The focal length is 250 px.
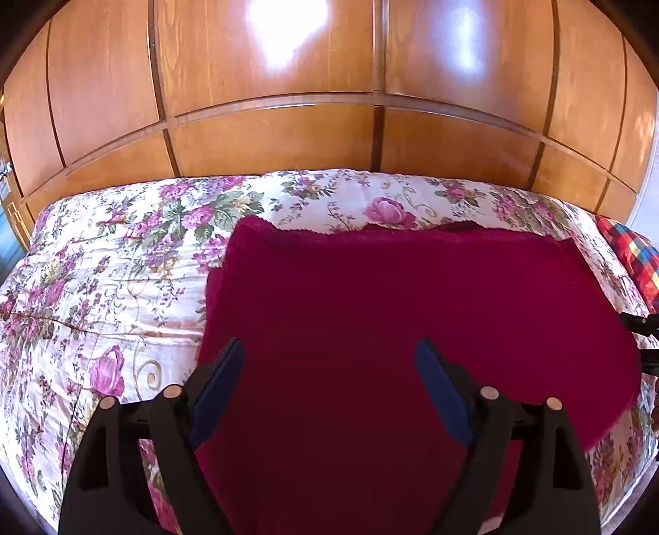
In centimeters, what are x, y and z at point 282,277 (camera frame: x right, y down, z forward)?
(-3.5, 0.1, 18.9)

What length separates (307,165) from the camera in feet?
1.404

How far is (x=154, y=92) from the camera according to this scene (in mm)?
285

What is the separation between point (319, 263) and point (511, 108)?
49.4cm

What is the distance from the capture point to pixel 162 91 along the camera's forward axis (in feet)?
0.955

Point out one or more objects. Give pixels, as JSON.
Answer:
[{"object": "flowered bedspread", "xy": [103, 268]}, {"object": "dark red knit garment", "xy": [391, 313]}]

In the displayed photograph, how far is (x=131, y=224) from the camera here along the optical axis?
0.322 meters

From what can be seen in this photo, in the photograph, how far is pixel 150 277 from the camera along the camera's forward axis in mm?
245

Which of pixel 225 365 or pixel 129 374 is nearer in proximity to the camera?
pixel 225 365

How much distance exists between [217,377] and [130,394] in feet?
0.507

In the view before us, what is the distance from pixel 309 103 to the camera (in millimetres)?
348

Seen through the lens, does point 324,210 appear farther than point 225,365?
Yes

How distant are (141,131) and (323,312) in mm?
508

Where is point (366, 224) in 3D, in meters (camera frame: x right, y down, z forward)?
(0.044, -0.060, 0.290)

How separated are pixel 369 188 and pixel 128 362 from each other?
0.363 metres

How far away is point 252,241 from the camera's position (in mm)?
205

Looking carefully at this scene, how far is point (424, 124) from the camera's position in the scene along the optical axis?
36.7 cm

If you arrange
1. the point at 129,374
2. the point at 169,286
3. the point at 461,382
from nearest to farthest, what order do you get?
the point at 461,382 → the point at 129,374 → the point at 169,286
